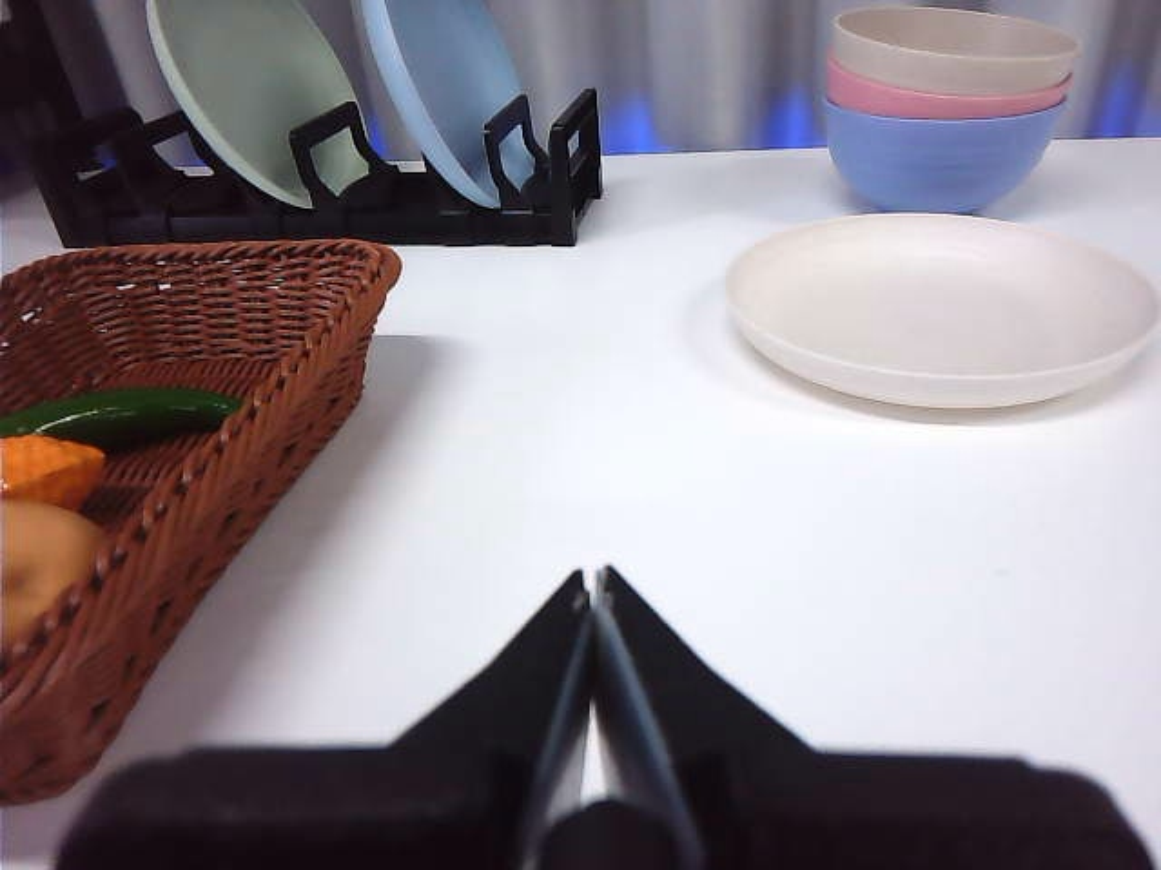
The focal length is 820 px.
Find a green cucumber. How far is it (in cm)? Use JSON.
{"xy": [111, 417], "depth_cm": 33.7}
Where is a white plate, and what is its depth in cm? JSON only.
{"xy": [904, 309], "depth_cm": 43.8}
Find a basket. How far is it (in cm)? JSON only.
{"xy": [263, 321], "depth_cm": 41.4}
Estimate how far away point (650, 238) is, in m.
0.575
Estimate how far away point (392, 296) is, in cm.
51.7
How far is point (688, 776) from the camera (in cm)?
6.9
